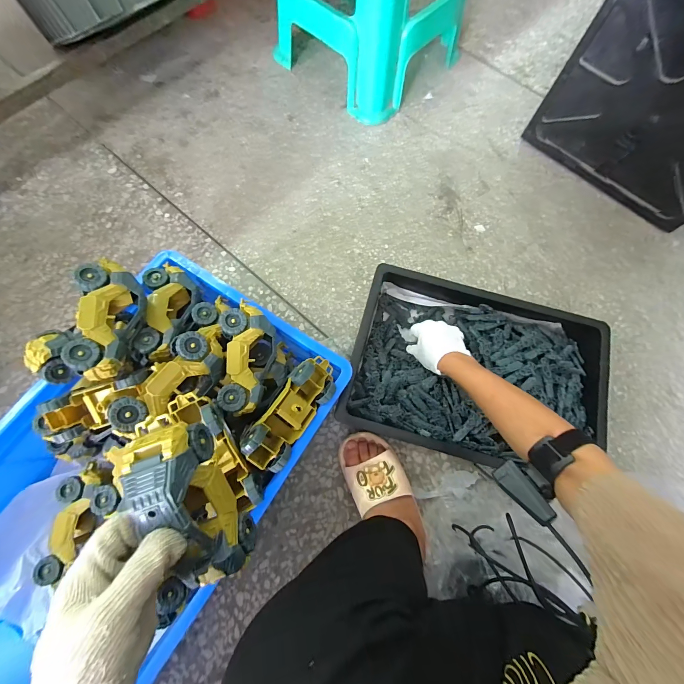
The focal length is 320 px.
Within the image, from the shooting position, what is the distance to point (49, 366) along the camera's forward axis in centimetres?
41.5

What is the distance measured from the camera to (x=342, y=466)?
56.0 centimetres

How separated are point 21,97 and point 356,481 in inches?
39.42

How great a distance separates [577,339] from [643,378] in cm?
17.2

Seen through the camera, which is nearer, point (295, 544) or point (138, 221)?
point (295, 544)

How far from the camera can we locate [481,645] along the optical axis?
263mm

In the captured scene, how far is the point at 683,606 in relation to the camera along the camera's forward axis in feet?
0.602

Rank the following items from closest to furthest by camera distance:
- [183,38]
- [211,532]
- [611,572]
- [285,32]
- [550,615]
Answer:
[611,572] < [211,532] < [550,615] < [285,32] < [183,38]

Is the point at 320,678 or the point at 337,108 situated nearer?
the point at 320,678

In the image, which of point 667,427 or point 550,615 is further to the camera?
point 667,427

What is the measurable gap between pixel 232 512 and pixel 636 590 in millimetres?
322

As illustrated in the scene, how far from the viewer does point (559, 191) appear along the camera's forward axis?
74.9 centimetres

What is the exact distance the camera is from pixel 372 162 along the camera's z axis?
2.547ft

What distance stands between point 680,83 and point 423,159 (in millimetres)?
445

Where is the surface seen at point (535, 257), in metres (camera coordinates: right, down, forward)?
(0.431, -0.189, 0.703)

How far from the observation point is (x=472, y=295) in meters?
0.597

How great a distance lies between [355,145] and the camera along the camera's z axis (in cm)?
79.1

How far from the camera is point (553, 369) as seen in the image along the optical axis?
1.753 feet

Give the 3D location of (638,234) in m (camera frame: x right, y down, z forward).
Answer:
(0.654, -0.236, 0.696)

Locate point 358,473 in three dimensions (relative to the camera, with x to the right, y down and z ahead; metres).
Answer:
(0.027, 0.218, 0.525)

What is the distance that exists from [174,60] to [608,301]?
1.231 meters

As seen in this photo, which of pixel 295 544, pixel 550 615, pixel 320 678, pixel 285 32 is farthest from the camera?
pixel 285 32

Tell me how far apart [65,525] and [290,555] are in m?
0.351
